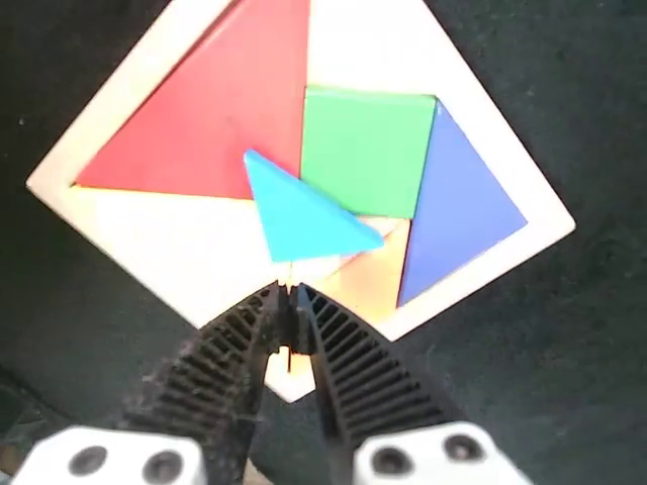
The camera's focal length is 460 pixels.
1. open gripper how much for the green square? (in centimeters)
3.6 cm.
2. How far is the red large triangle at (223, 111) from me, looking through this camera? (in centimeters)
13.0 cm.
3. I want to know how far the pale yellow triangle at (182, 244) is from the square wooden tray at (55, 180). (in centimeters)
4.2 cm.
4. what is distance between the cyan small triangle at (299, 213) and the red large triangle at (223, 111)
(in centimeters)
3.6 cm.
